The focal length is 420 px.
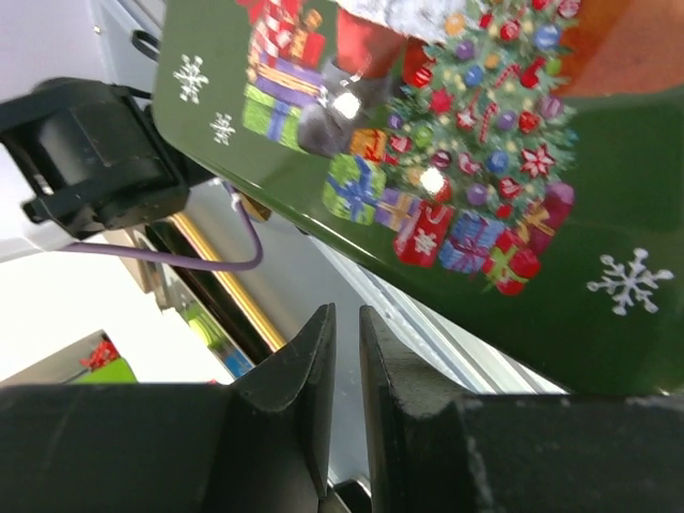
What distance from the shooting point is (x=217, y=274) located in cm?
51.6

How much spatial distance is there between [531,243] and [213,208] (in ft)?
1.426

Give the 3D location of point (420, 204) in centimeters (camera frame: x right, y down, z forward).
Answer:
(1.6, -1.3, 9.3)

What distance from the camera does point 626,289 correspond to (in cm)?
7.6

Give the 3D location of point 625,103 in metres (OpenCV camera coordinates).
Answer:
(0.047, -0.027, 0.071)

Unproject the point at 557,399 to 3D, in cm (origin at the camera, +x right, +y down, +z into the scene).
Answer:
(1.7, 1.1, 3.3)

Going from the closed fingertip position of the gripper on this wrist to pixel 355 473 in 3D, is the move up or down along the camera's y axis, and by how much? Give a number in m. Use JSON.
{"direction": "down", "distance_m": 0.253}

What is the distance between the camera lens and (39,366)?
1.875 m

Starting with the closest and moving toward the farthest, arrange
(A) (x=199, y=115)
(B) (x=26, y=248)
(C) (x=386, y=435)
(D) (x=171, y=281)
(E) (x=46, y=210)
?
(C) (x=386, y=435), (A) (x=199, y=115), (E) (x=46, y=210), (B) (x=26, y=248), (D) (x=171, y=281)

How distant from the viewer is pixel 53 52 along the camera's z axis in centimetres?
46.8

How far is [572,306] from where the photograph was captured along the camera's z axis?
81mm

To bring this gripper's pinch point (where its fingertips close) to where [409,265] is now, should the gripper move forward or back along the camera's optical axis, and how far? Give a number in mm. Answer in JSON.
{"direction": "back", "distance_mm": 51}

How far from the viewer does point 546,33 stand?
0.075m

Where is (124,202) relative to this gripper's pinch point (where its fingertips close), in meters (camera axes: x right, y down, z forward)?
(-0.129, -0.053, 0.092)

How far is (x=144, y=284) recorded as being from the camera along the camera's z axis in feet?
2.327

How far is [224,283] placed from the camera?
51.3cm

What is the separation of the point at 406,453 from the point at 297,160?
0.258ft

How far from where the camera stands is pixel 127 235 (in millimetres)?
601

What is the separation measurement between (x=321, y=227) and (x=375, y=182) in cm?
2.0

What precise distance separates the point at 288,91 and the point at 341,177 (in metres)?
0.027

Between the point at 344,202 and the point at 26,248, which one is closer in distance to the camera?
the point at 344,202

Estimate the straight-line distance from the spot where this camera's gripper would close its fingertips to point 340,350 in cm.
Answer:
25.3

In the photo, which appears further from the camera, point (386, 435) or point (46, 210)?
point (46, 210)

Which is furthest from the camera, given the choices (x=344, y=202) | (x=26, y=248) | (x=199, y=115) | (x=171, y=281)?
(x=171, y=281)

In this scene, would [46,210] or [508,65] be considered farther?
[46,210]

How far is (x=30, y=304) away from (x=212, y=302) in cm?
180.3

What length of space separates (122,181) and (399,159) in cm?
19.5
